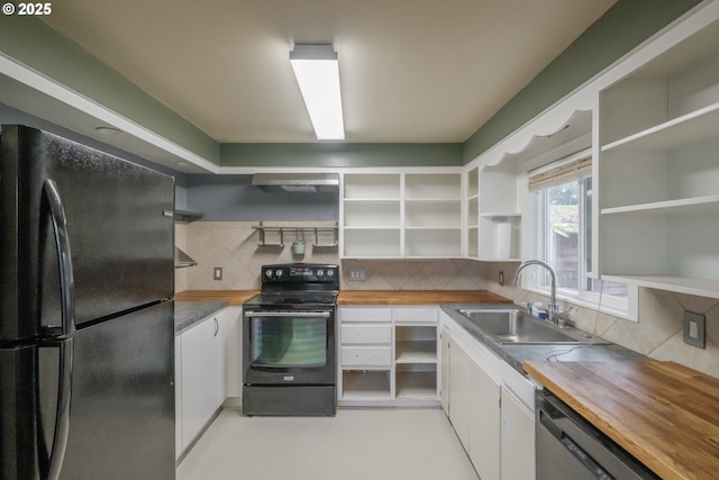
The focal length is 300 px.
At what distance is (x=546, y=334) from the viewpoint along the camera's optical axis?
1.87 meters

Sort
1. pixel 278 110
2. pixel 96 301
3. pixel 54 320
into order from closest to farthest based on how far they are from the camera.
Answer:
pixel 54 320 < pixel 96 301 < pixel 278 110

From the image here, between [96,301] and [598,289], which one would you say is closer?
[96,301]

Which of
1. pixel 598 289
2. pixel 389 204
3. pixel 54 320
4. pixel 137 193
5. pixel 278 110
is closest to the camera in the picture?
pixel 54 320

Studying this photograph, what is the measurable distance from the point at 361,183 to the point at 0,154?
8.76 ft

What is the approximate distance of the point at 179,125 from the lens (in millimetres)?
2346

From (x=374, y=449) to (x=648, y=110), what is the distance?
2437mm

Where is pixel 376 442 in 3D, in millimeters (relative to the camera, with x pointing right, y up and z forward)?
(127, -1475, 2174)

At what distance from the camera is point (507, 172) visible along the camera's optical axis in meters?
2.51

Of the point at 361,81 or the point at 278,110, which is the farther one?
the point at 278,110

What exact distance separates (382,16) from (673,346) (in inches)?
72.7

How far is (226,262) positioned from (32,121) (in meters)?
1.81

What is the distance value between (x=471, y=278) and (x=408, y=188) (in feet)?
3.80

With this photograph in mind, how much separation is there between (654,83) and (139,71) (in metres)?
2.54

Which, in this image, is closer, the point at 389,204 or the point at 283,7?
the point at 283,7

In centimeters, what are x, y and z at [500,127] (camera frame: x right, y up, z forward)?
(106, 84, 224)

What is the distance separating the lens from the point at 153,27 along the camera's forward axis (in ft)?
4.48

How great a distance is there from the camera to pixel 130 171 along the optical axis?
106 cm

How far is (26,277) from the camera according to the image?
729 millimetres

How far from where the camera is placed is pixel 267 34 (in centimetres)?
141

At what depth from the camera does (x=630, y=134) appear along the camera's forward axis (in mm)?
1217

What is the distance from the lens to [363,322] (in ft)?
8.51

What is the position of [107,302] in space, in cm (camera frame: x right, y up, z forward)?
(-80, -20, 95)
